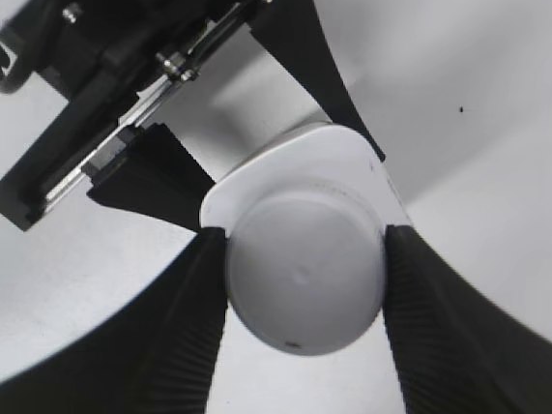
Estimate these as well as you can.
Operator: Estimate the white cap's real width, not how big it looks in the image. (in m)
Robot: 0.036
